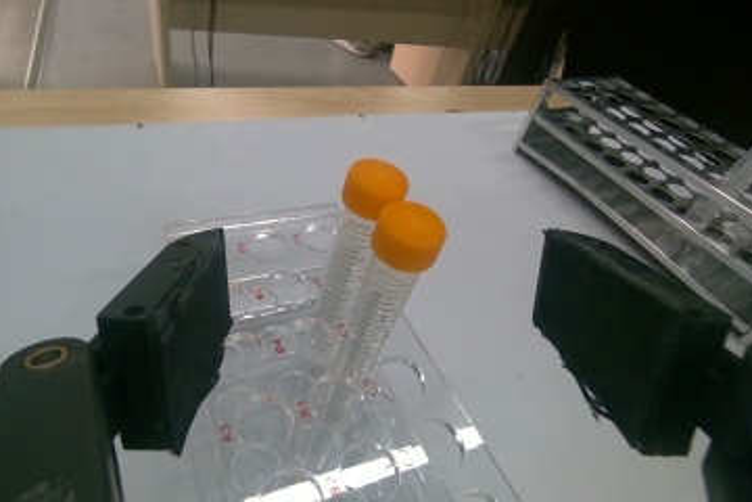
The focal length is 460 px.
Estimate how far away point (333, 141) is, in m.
0.40
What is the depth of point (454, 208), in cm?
35.8
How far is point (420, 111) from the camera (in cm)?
51.1
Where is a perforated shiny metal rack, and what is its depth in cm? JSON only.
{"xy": [702, 229], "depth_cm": 32.0}
